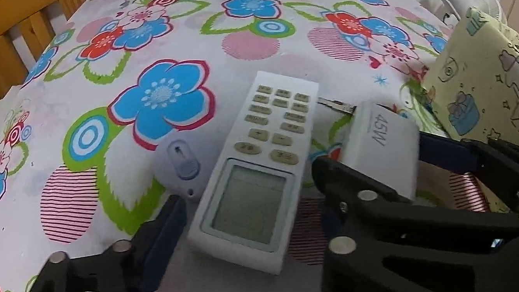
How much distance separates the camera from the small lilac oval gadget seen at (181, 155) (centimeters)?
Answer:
About 13.0 centimeters
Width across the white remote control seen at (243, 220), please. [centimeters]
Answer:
About 4.2 centimeters
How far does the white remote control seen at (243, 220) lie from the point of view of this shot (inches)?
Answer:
About 4.0 inches
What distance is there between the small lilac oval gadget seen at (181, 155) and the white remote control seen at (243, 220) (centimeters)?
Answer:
About 5.3 centimeters
